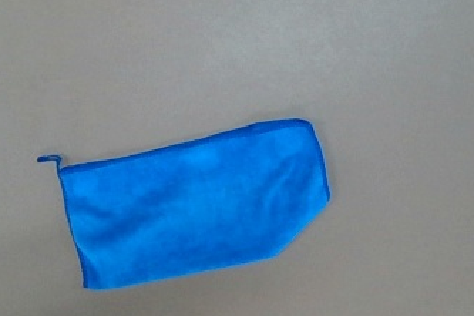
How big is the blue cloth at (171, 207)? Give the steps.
Actual size: about 29.4 cm
Endpoints: (70, 223), (326, 184)
Size in the image = sqrt((326 - 70)^2 + (223 - 184)^2) = 259 px
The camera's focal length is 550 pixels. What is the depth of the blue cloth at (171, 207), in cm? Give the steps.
Distance = focal length * actual size / size in the image = 550 * 29.4 / 259 = 62.4 cm
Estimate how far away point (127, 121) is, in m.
0.613
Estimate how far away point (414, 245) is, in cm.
63.0
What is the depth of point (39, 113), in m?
0.612
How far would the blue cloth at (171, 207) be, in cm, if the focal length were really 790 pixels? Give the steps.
Distance = focal length * actual size / size in the image = 790 * 29.4 / 259 = 89.7 cm
